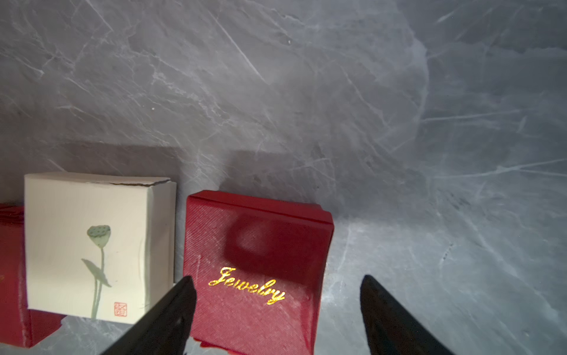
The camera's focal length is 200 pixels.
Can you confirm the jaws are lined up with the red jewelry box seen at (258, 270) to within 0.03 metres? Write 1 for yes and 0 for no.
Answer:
1
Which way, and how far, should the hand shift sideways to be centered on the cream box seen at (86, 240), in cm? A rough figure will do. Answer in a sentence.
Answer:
For the fingers to line up with the cream box seen at (86, 240), the hand should shift 12 centimetres to the left.
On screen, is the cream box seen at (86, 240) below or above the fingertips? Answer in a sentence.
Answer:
The cream box seen at (86, 240) appears above the fingertips in the picture.
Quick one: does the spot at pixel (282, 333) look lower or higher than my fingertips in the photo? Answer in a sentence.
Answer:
In the photo, the spot at pixel (282, 333) appears lower than the fingertips.
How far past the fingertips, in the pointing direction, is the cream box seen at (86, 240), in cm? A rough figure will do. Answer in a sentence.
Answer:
The cream box seen at (86, 240) lies ahead of the gripper tips, along the gripper axis, by 3 centimetres.
